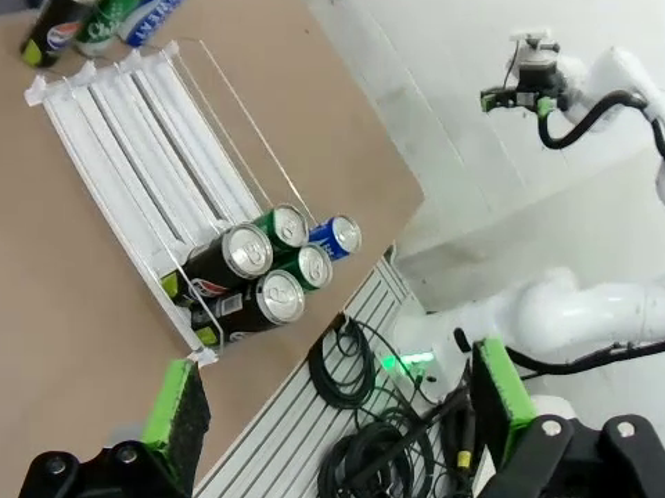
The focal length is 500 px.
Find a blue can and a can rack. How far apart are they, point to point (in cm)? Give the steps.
Blue can: pixel (340, 235), depth: about 60.4 cm
Can rack: pixel (157, 159), depth: about 60.1 cm
Gap across the image: about 25.0 cm
Depth gap = 60.4 - 60.1 = 0.3 cm
Distance = sqrt(gap across the image^2 + depth gap^2) = sqrt(25.0^2 + 0.3^2) = 25.0 cm
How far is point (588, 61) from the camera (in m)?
1.667
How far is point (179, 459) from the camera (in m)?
0.115
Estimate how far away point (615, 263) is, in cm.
191.3
